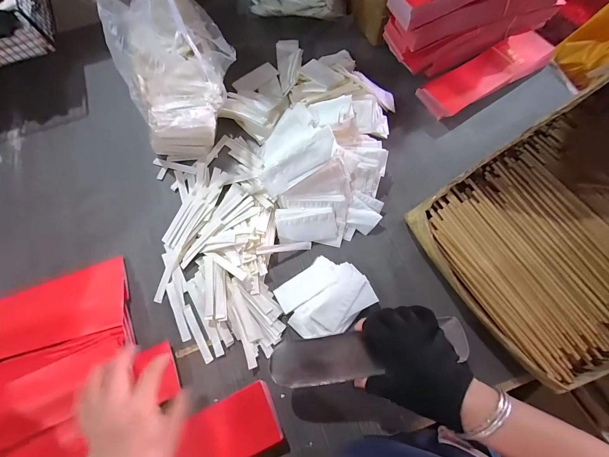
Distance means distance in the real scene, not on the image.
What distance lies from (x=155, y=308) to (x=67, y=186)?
0.29 metres

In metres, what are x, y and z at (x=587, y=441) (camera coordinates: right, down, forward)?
(0.264, 0.199, 0.267)

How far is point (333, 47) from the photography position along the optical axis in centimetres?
61.6

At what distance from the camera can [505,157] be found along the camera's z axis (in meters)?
0.47

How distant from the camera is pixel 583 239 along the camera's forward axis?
0.42 metres

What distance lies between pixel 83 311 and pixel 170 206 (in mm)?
202

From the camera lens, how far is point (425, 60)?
1.823ft

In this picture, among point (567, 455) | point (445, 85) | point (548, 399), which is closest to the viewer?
point (567, 455)

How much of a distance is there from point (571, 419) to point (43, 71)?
1.41 m

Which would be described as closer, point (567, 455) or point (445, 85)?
point (567, 455)

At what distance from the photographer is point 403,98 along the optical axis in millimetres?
575

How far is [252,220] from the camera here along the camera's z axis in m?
0.47

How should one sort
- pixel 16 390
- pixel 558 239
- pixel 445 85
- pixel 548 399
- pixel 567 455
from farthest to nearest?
pixel 548 399 > pixel 445 85 > pixel 558 239 > pixel 16 390 > pixel 567 455

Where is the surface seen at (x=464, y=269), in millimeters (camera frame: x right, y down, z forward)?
(233, 60, 417)

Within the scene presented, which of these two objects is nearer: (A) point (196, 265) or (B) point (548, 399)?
(A) point (196, 265)

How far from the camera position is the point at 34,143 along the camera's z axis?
1.805 feet

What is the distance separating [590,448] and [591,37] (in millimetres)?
1005

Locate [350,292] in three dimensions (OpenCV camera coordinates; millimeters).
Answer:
(70, 97, 438)

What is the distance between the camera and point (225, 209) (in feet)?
1.59

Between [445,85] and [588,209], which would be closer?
[588,209]

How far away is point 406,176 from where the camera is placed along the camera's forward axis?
1.683ft

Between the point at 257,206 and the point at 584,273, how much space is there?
0.49m

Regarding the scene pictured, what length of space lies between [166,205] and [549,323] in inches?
23.70
